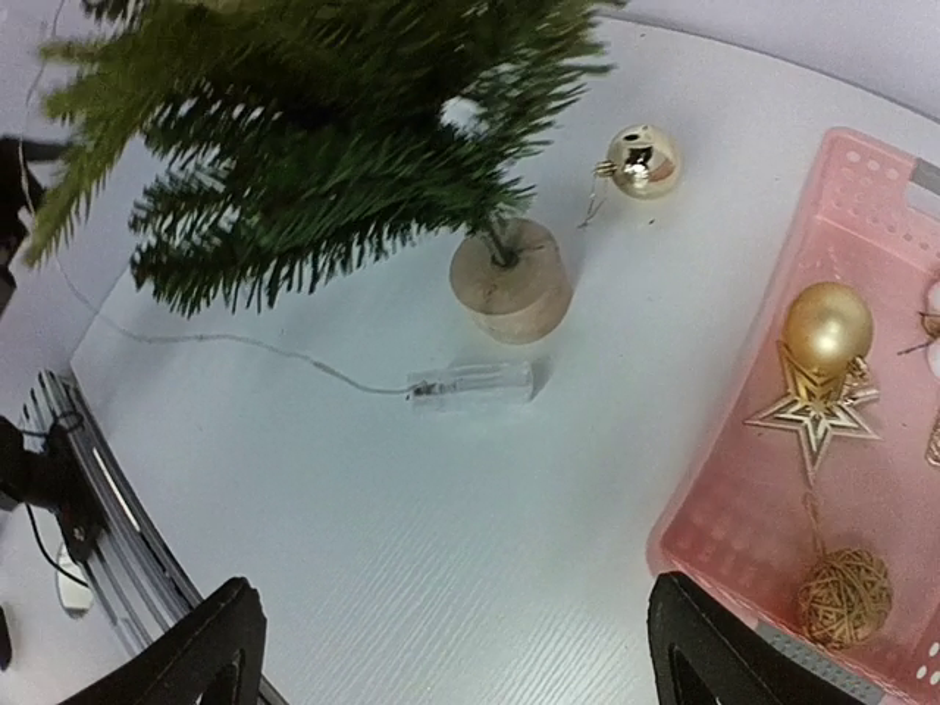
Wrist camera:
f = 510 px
With the wrist camera held in place, toward which side should the star ornament located at (814,410) be moved to centre it horizontally in the image?
left

Gripper fixed: must the pink basket located at (732,529) move left to align with it? Reply YES or NO.
YES

Should the gold ball located at (830,326) be moved right in order to line up with the stationary gripper? Reply YES or NO.
NO

Which direction, right or left, takes the gripper farther from the wicker ball located at (843,601)?
left

